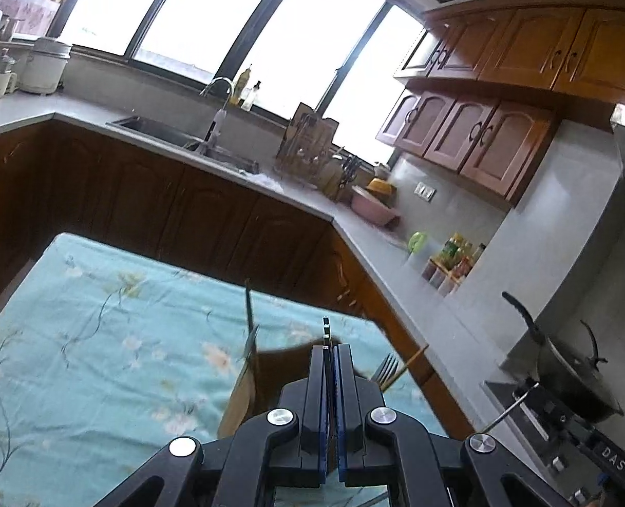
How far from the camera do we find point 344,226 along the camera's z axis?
1.325 meters

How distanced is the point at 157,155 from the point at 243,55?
2.736ft

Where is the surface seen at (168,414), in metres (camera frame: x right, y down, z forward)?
(-0.162, 0.174, 0.299)

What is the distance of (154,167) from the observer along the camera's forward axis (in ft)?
3.648

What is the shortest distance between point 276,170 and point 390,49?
3.226 feet

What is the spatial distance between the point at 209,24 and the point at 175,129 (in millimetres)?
657

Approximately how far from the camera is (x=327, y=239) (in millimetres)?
1314

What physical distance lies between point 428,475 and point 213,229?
124.8 cm

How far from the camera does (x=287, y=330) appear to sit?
56.5 centimetres

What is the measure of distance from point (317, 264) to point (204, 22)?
4.974 ft

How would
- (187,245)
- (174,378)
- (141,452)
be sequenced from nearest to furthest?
(141,452) → (174,378) → (187,245)

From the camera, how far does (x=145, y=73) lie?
1393 millimetres

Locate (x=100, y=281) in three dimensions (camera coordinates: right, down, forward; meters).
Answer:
(-0.328, 0.038, 0.422)

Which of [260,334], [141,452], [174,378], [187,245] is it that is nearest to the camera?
[141,452]

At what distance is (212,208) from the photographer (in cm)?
119.6

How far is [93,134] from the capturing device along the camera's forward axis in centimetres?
99.0

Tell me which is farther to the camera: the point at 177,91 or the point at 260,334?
the point at 177,91

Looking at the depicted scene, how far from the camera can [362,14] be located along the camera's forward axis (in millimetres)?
1477

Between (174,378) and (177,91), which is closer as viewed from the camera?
(174,378)

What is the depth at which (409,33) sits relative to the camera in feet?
5.021

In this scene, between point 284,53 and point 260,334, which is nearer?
point 260,334

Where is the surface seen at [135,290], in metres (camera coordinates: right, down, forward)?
(-0.279, 0.055, 0.455)

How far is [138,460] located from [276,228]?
42.40 inches
